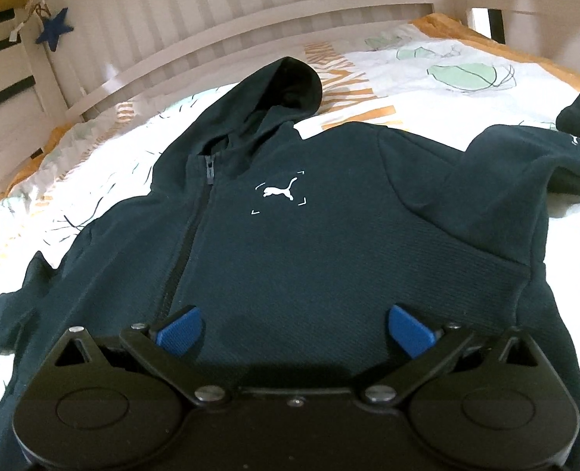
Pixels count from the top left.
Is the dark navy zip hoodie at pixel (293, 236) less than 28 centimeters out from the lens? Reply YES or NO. YES
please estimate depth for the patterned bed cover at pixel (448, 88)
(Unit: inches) approximately 13.4 inches
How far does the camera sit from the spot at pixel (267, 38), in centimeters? approximately 92.2 centimeters
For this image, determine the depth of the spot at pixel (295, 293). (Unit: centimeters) approximately 14.8 centimeters
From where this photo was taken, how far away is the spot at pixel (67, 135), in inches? approximately 37.1 inches
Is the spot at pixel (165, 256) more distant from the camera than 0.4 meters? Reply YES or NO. NO
